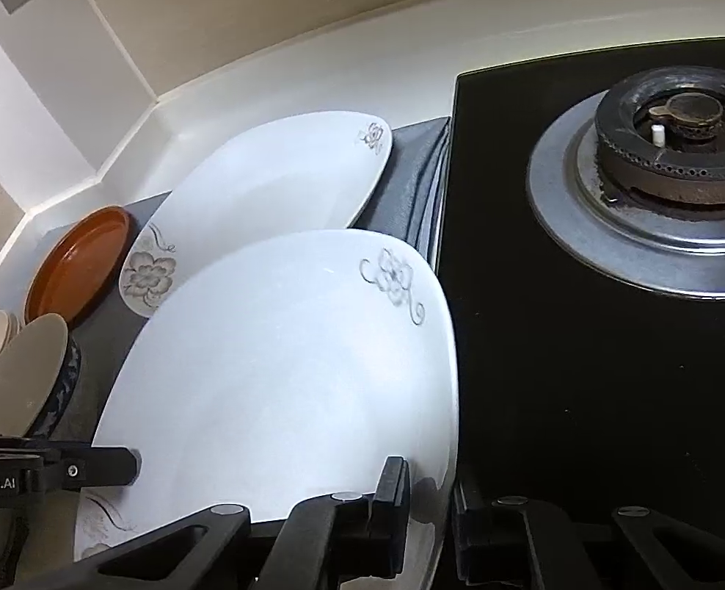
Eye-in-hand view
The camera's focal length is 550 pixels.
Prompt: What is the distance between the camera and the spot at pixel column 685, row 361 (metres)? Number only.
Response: 0.201

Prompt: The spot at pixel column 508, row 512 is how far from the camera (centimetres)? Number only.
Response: 9.1

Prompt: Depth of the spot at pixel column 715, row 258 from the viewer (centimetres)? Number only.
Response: 22.2

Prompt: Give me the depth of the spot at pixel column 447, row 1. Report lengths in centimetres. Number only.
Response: 46.0

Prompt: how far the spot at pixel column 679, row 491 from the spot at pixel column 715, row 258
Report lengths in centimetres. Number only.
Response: 11.7

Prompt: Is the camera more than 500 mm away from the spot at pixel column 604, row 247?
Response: No.

